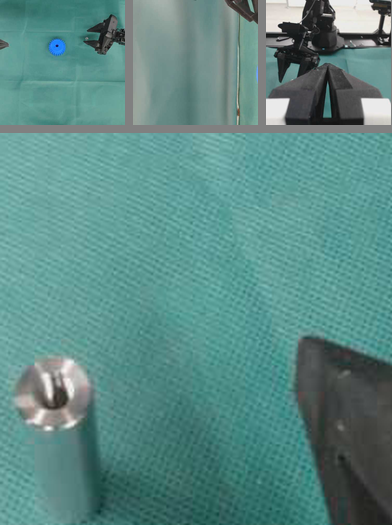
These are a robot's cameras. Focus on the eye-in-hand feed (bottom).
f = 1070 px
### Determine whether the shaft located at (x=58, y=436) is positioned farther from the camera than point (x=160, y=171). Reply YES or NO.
NO

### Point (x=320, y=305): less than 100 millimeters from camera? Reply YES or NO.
NO

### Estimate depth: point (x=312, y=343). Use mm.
Point (x=312, y=343) has a depth from the camera of 157 millimeters.

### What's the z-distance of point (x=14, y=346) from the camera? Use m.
The range from the camera to point (x=14, y=346) is 0.209 meters.

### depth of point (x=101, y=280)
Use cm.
In this image, the depth of point (x=101, y=280) is roughly 21.6 centimeters.

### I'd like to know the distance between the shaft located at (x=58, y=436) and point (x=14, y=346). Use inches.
distance from the shaft located at (x=58, y=436) to point (x=14, y=346) is roughly 2.3 inches

